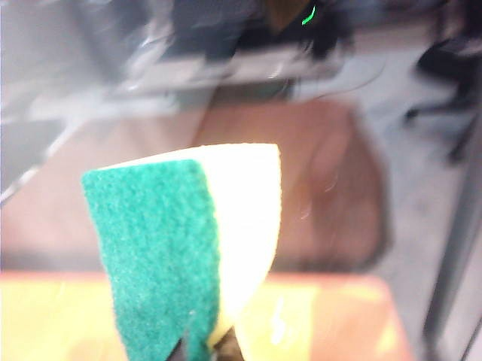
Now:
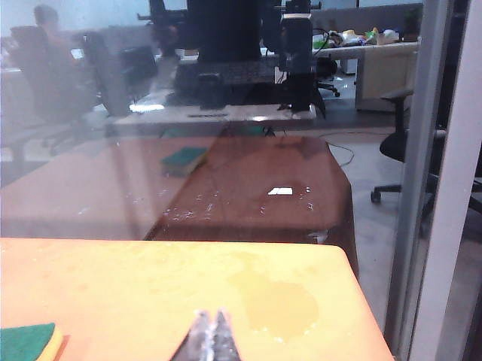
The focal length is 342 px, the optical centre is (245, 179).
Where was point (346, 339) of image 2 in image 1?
out of view
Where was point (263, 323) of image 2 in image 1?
out of view
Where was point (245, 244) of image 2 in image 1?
[268, 286]
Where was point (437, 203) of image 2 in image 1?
out of view
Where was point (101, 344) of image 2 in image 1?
out of view
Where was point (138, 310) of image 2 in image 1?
out of view
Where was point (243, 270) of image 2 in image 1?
[268, 330]
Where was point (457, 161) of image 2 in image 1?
out of view
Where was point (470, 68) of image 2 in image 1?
out of view
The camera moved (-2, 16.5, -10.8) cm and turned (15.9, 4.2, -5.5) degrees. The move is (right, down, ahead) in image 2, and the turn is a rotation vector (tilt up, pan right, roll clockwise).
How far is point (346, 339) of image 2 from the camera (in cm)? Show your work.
Same point in image 1: out of view, so can't triangulate
Estimated depth ≈ 34.5 cm
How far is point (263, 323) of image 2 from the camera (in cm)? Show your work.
Same point in image 1: out of view, so can't triangulate
Estimated depth ≈ 37.0 cm
